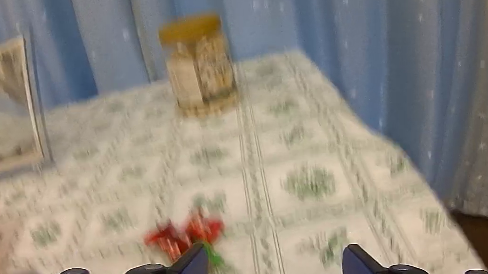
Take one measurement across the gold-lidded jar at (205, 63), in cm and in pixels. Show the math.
Real size ≈ 9.3 cm
Edge pixels: (168, 73), (230, 57)
Size in the image = √((230 - 168)² + (73 - 57)²) = 64 px
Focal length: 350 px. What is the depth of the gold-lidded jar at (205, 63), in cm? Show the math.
Distance = focal length · real size / size in the image = 350 · 9.3 / 64 = 50.9 cm
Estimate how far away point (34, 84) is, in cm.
42.3
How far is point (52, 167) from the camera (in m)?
0.46
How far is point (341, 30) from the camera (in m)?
0.79
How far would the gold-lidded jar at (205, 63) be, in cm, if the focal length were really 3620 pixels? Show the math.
Distance = focal length · real size / size in the image = 3620 · 9.3 / 64 = 526.0 cm
